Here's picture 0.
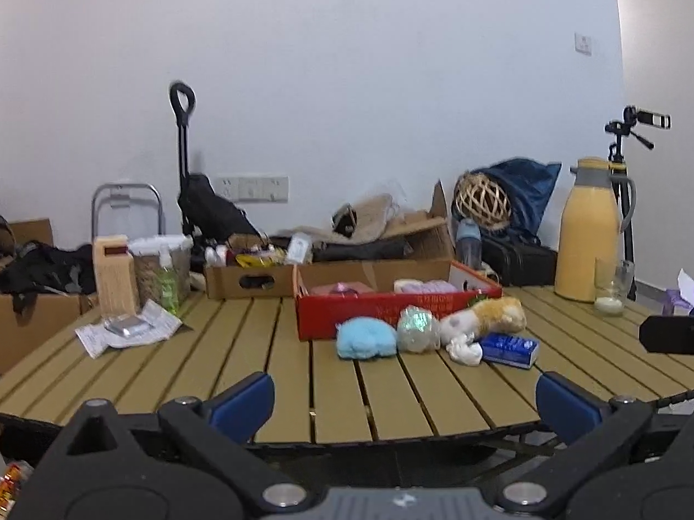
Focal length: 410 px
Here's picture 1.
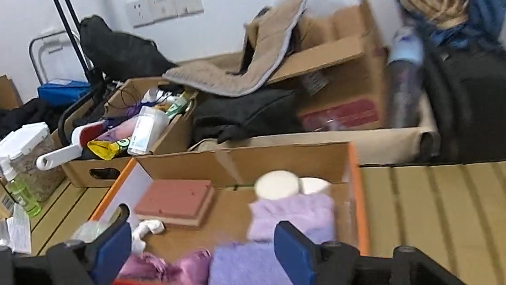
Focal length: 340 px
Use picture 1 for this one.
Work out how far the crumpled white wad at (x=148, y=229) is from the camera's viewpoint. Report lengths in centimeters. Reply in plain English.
The camera depth at the crumpled white wad at (x=148, y=229) is 46.5 cm.
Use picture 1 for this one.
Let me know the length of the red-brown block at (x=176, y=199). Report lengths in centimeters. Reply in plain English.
At its longest, the red-brown block at (x=176, y=199) measures roughly 11.0 cm.
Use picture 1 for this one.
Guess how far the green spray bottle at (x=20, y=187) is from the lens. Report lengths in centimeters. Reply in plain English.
In camera coordinates, the green spray bottle at (x=20, y=187) has a depth of 56.9 cm.
